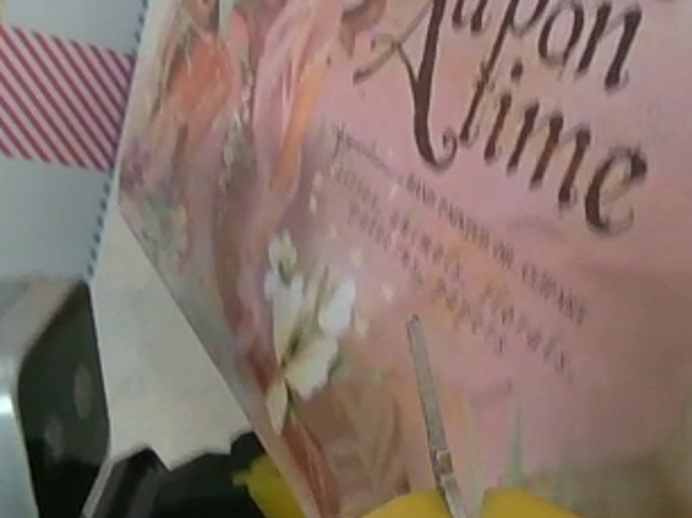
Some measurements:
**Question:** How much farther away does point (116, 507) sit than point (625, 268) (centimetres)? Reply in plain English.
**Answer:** Point (116, 507) is farther by 12.0 centimetres.

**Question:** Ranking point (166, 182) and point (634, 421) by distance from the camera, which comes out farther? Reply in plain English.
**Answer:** Point (166, 182) is further away.

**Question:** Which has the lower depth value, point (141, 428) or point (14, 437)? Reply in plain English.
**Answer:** Point (14, 437) is in front.

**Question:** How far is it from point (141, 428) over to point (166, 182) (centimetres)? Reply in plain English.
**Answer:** About 29.4 centimetres.

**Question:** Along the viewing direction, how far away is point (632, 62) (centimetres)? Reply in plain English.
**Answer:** Somewhere near 10.4 centimetres.

